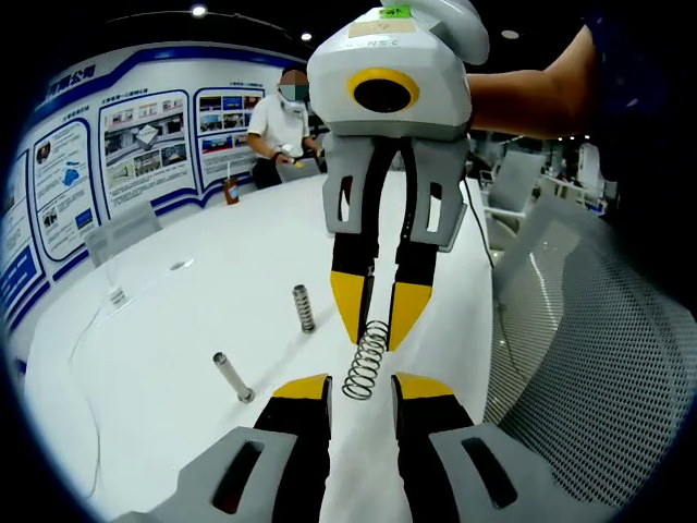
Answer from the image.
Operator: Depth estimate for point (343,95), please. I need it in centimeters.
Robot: around 7.6 cm
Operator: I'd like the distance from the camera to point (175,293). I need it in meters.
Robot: around 0.318 m
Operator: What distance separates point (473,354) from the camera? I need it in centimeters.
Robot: around 20.4 cm
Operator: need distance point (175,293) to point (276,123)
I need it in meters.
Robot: around 1.287 m
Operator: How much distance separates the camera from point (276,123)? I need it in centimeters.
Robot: around 117.5 cm
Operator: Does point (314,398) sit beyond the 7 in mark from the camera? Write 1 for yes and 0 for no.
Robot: 0
